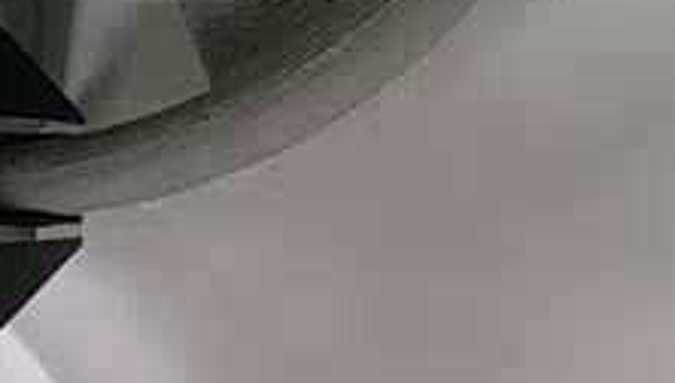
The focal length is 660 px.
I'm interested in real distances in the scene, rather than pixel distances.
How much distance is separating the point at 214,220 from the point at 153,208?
0.056 feet

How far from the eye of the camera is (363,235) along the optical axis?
17.3 centimetres

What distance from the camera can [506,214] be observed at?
170 mm

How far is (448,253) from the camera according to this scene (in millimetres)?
171

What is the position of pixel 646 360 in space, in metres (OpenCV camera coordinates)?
(0.079, 0.043, 0.166)

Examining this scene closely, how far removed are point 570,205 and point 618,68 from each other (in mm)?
38

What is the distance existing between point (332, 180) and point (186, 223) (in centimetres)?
4.1

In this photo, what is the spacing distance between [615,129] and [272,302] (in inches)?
3.95

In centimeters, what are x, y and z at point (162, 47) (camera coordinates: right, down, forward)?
(-4.5, -3.7, 16.8)

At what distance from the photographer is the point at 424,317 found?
17.1 cm

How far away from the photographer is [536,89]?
0.558ft

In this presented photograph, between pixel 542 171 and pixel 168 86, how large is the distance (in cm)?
9.8

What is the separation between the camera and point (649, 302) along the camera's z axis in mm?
167

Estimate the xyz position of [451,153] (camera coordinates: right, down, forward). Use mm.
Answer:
(30, -10, 171)

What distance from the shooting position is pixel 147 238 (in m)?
0.178

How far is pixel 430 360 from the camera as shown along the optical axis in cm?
17.1

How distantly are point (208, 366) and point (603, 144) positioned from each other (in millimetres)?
119

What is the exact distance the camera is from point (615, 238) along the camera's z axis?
0.168 meters
